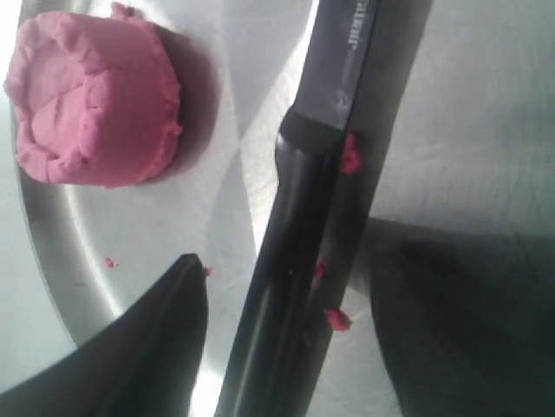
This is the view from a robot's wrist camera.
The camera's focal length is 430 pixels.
Is it false that the pink dough at (91, 95) sits right of the photo's centre? Yes
Suppose I mirror this picture across its vertical axis. Would the pink dough at (91, 95) then appear on the right or left? Right
